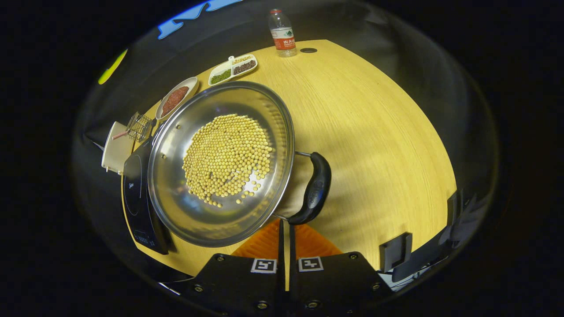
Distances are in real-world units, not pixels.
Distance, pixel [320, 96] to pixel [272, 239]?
271 mm

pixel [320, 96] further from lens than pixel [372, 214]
yep

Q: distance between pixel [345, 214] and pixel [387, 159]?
116 mm

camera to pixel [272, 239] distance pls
102 mm

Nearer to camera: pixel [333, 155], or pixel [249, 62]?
pixel [333, 155]

